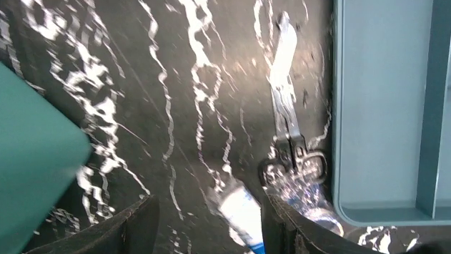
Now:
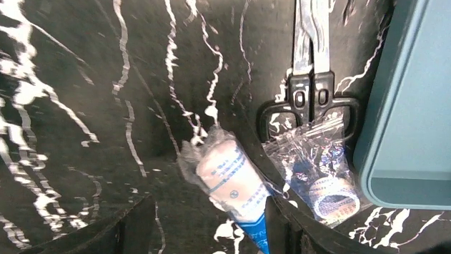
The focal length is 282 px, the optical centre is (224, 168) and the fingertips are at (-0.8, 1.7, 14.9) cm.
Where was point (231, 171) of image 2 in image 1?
[242, 204]
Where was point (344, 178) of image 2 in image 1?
[324, 206]
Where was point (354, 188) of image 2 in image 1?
[333, 214]
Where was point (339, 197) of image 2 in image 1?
[323, 221]
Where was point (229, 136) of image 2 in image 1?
[240, 182]
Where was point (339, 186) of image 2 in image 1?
[321, 212]
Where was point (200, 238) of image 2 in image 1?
out of view
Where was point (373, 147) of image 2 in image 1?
[336, 180]
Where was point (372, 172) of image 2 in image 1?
[340, 198]
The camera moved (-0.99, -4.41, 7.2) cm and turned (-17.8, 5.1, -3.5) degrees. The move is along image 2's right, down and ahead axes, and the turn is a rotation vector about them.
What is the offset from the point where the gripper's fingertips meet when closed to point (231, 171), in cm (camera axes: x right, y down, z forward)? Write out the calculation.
Same point in image 1: (242, 204)
Lens distortion: small
Without the rotation = (242, 204) rotated by (17.8, -5.1, 3.5) degrees = (217, 116)
Shift in y = 116 - 171 = -55 px
Pixels from centre = 116 - 168 = -52 px
Depth = (focal length * move down - pixels from centre * move ahead) / shift = (282 * (-4.41) - (-52) * 7.2) / (-55) = (-1243.62 - (-374.4)) / (-55) = -869.22 / (-55) = 15.8 cm
Right of the camera = (x - centre x) * depth / focal length = (231 - 224) * 15.8 / 282 = 0.4 cm
Down from the camera = (y - centre y) * depth / focal length = (171 - 168) * 15.8 / 282 = 0.2 cm
From the fingertips = (right, down, depth) - fingertips = (0.4, 0.2, 15.8) - (-0.8, 1.7, 14.9) = (1.2, -1.5, 0.9) cm
Between the fingers? no
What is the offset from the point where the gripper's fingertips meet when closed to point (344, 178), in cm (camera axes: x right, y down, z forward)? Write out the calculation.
Same point in image 1: (324, 206)
Lens distortion: small
Without the rotation = (324, 206) rotated by (17.8, -5.1, 3.5) degrees = (297, 123)
Shift in y = 123 - 178 = -55 px
Pixels from centre = 123 - 168 = -45 px
Depth = (focal length * move down - pixels from centre * move ahead) / shift = (282 * (-4.41) - (-45) * 7.2) / (-55) = (-1243.62 - (-324)) / (-55) = -919.62 / (-55) = 16.7 cm
Right of the camera = (x - centre x) * depth / focal length = (344 - 224) * 16.7 / 282 = 7.1 cm
Down from the camera = (y - centre y) * depth / focal length = (178 - 168) * 16.7 / 282 = 0.6 cm
From the fingertips = (right, down, depth) - fingertips = (7.1, 0.6, 16.7) - (-0.8, 1.7, 14.9) = (7.9, -1.1, 1.8) cm
Between the fingers? no
